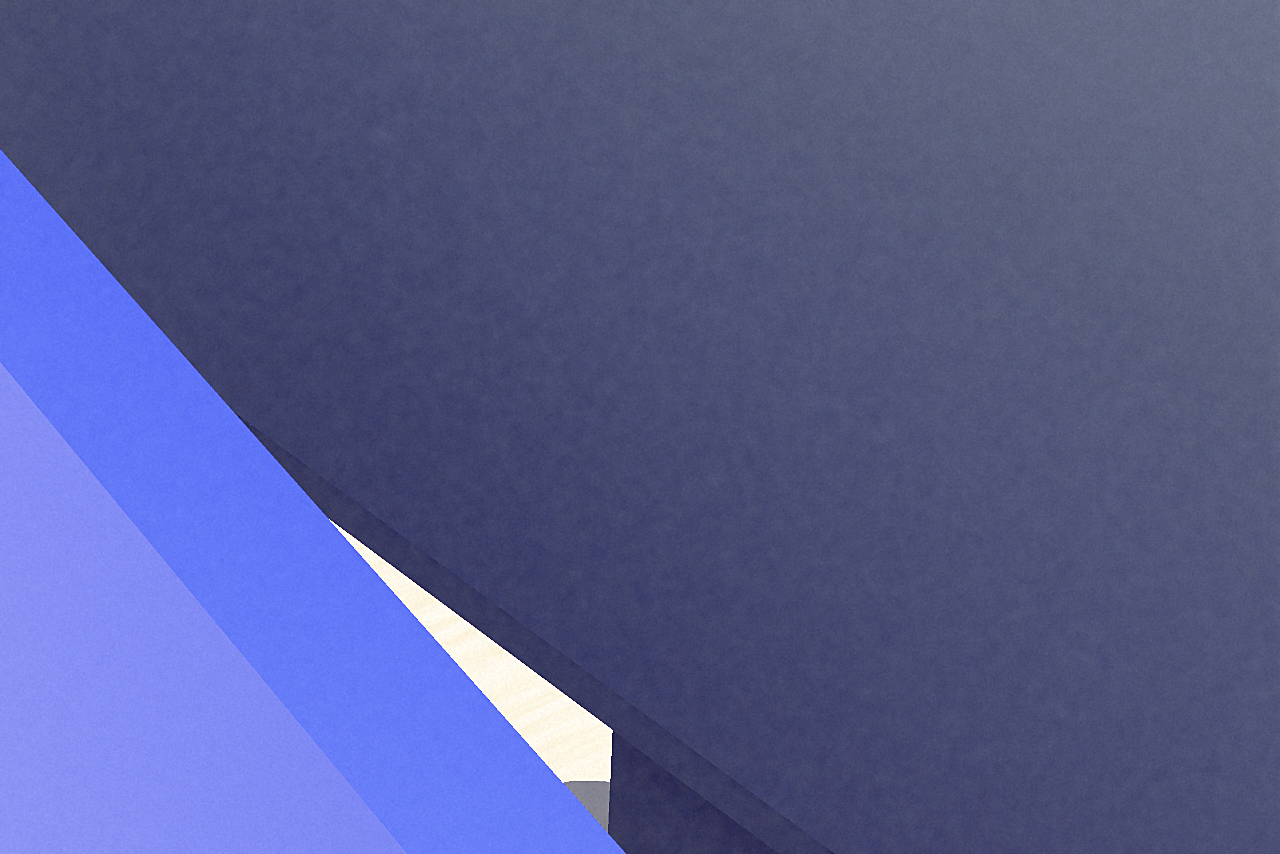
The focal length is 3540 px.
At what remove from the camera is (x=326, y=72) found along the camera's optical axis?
0.643 m

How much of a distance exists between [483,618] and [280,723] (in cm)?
28.9

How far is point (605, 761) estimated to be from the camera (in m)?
0.869

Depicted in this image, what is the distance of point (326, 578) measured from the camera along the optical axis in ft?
1.361

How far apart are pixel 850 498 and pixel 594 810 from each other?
272mm

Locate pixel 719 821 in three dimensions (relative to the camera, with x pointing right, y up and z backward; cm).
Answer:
(1.5, -7.6, -68.1)

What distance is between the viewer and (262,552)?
16.45 inches

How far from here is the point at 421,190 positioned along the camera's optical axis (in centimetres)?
63.8

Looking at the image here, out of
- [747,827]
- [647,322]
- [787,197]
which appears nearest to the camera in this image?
[787,197]

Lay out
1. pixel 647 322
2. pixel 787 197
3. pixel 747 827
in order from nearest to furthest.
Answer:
pixel 787 197
pixel 647 322
pixel 747 827

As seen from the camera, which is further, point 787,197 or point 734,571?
point 734,571

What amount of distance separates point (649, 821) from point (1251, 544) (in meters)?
0.208

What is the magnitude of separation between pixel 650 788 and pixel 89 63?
181 millimetres

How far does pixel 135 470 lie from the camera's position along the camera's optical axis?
42.8cm

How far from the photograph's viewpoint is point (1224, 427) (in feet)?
1.686

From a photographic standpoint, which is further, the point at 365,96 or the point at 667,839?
the point at 667,839

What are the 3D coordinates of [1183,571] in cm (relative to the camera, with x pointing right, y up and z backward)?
(8.2, -2.2, -53.5)

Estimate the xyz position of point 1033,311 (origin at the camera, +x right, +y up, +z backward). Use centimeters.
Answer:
(5.9, 1.7, -53.3)

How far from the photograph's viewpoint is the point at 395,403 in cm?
67.8

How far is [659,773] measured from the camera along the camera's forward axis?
689mm

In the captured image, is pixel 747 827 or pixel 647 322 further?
pixel 747 827

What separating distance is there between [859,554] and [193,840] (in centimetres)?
17.7

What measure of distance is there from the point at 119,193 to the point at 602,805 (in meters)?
0.210
